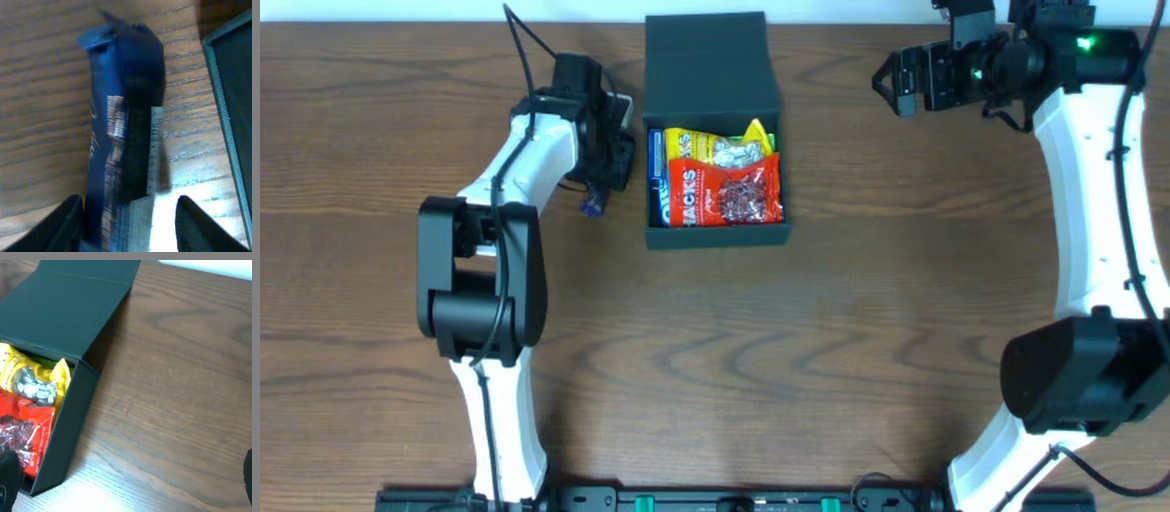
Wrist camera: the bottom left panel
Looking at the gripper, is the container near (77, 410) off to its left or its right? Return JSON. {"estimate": "left"}
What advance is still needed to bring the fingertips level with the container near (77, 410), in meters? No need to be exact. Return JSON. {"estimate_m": 0.22}
